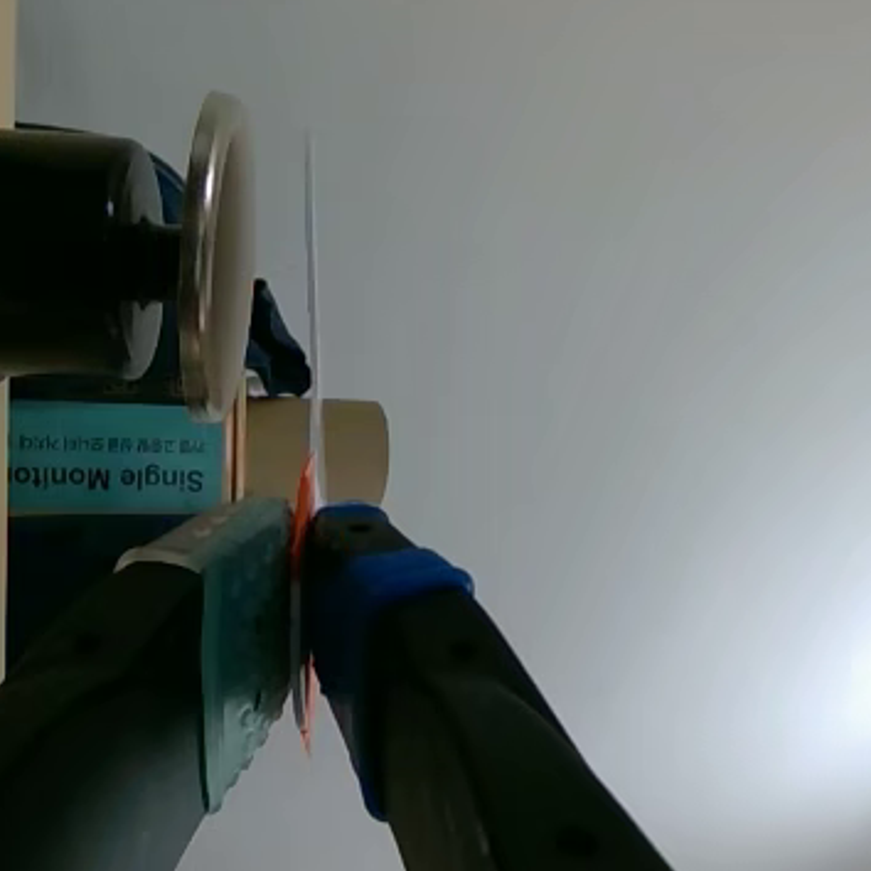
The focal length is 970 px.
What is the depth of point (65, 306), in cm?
13.4
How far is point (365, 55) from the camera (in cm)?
83.8
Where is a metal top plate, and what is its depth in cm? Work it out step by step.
Location: (215, 262)
Edges: (211, 417), (224, 95)
Span in the image = √((224 − 211)² + (417 − 95)²) = 322 px
Real span ≈ 4.5 cm
Depth = focal length × real span ÷ span in the image = 970 × 4.5 ÷ 322 = 13.6 cm
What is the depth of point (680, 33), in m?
0.824
